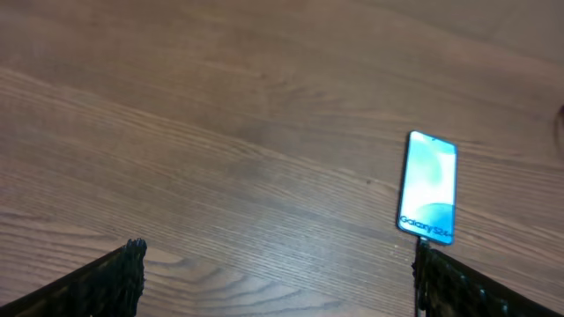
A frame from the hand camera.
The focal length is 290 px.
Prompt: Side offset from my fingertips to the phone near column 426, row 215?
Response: Right: 0.188 m

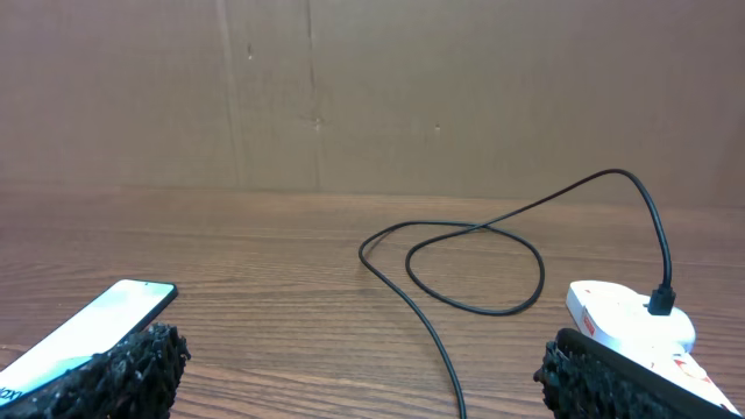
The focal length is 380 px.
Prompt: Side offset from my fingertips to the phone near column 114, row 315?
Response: Left: 0.250 m

